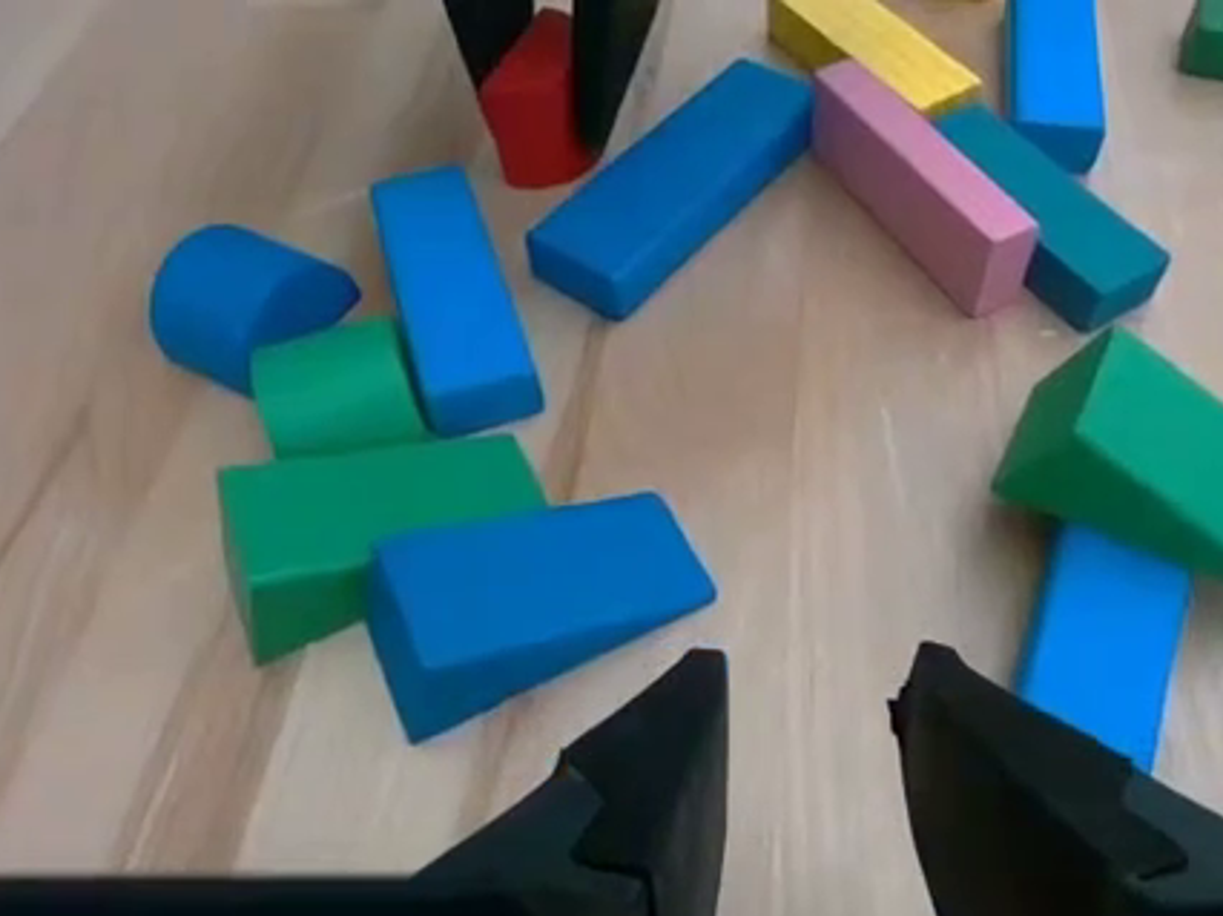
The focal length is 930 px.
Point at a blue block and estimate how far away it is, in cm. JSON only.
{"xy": [618, 239], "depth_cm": 22.2}
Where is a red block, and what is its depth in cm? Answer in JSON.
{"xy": [529, 90], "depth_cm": 23.2}
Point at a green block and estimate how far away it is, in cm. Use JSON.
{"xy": [1141, 460], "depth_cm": 16.4}
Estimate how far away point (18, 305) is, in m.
0.233
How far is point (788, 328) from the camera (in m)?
0.227
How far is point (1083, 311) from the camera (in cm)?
22.1
